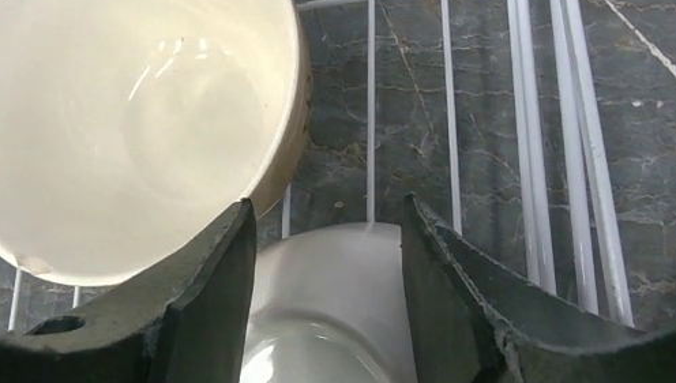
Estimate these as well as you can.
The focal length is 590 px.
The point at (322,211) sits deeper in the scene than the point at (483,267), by 13.7 centimeters.
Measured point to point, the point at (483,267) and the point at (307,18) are 18.5 centimeters apart.
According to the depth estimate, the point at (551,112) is 21.5 centimeters from the camera.
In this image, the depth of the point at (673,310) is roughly 19.1 centimeters.
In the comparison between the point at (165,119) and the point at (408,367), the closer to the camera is the point at (408,367).
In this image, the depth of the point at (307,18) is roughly 25.7 centimeters.
